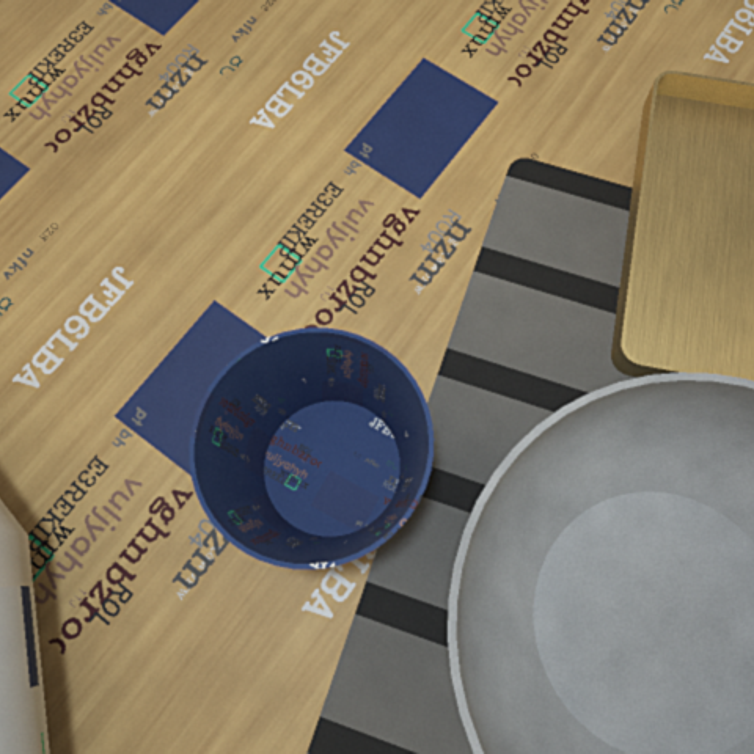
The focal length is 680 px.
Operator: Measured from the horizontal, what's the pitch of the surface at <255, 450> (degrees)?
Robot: 78
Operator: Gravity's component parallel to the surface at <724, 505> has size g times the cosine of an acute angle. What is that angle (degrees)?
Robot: 55
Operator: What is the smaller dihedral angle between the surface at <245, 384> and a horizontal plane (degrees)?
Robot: 78
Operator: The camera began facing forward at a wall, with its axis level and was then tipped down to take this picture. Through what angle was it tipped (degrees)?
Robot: 73
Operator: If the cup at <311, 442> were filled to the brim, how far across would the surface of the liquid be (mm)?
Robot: 84
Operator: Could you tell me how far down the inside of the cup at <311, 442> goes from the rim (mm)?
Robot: 57
